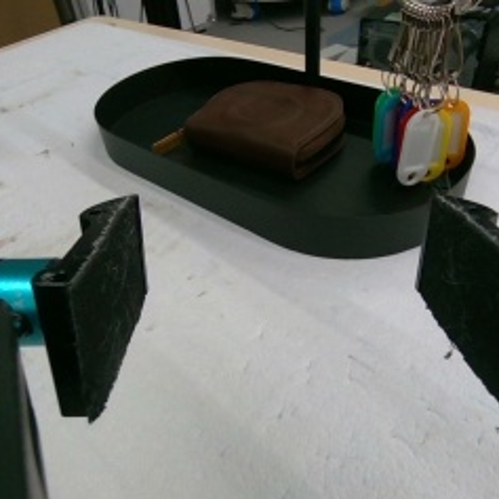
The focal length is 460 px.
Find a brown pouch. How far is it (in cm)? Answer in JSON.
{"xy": [270, 123], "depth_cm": 31.8}
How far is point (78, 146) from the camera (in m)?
0.383
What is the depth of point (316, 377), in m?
0.201
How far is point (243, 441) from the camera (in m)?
0.183
